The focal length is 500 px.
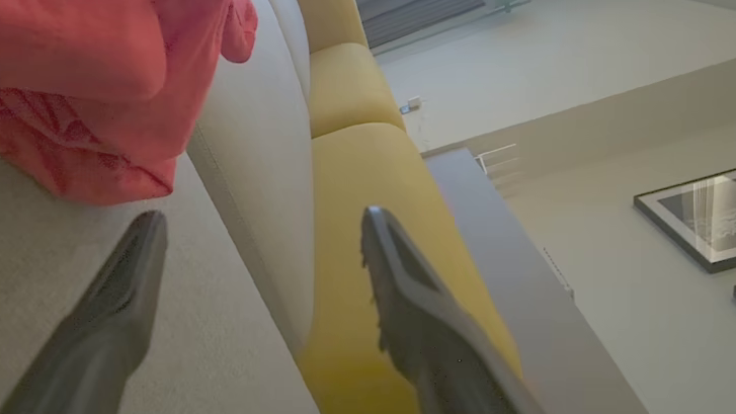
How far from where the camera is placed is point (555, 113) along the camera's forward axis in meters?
2.134

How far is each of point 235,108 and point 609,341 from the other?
1.271m

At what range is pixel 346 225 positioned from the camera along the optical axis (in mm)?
1253

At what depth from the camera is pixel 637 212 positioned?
1.950 m

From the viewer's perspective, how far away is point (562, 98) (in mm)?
2216

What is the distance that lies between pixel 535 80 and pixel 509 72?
0.641 ft

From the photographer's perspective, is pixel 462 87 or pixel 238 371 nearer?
pixel 238 371

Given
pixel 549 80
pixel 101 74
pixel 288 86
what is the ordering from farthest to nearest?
pixel 549 80, pixel 288 86, pixel 101 74

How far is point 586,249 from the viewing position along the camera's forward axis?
1.854 metres

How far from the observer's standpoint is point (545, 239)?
1945 mm

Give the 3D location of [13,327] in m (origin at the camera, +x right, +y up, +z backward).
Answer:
(-0.150, -0.053, -0.187)

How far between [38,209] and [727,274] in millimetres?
1838

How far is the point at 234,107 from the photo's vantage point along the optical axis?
2.379 ft

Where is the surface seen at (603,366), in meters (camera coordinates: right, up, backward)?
(0.479, -0.330, -1.153)

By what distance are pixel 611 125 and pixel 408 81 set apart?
1.093 m

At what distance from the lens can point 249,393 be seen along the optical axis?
1.339 ft

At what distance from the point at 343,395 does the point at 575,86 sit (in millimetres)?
1867

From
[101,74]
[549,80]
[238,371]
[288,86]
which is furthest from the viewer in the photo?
[549,80]

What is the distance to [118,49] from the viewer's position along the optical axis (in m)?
0.114

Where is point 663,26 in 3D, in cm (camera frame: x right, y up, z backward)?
(136.6, 85.1, -256.8)

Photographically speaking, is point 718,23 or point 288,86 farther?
point 718,23

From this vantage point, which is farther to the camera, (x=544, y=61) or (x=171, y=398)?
(x=544, y=61)

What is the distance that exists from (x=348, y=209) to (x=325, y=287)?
0.984ft
